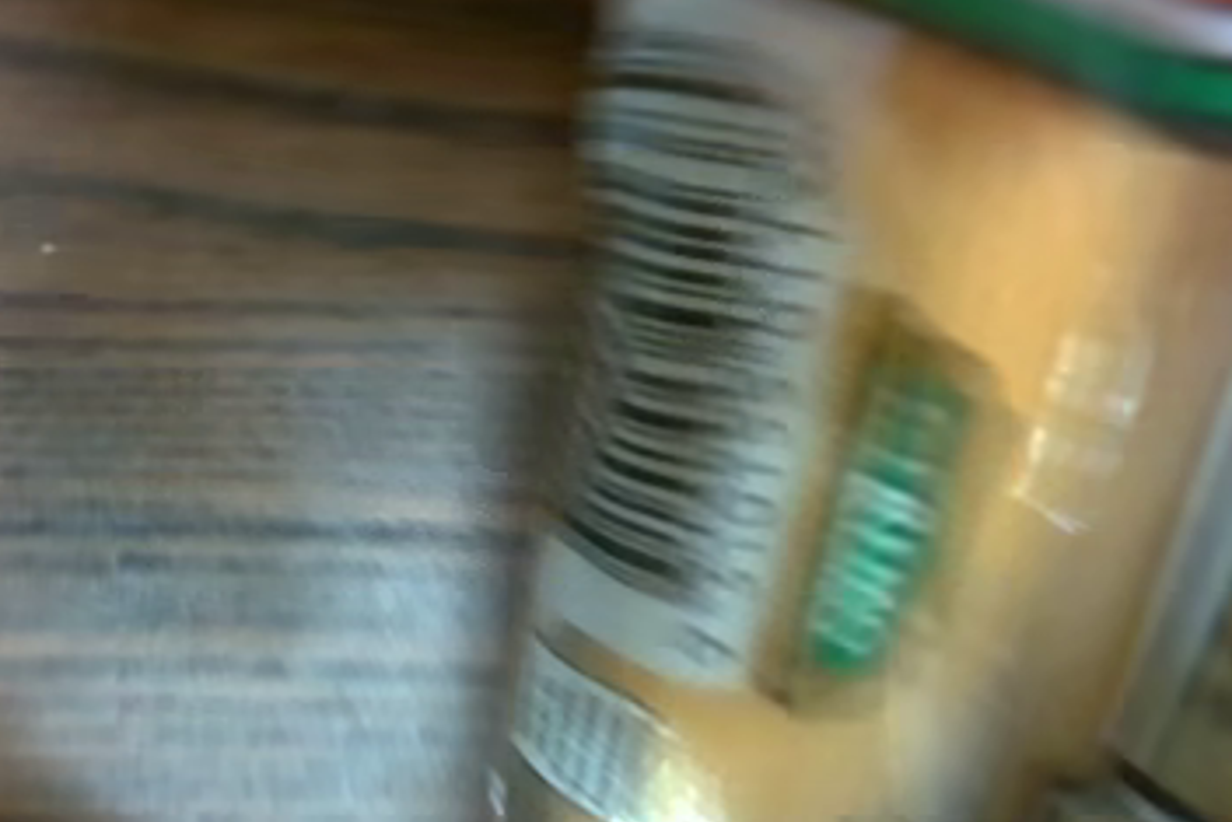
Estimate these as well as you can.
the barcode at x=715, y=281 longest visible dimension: 4.7 centimetres
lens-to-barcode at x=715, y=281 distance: 8.3 centimetres
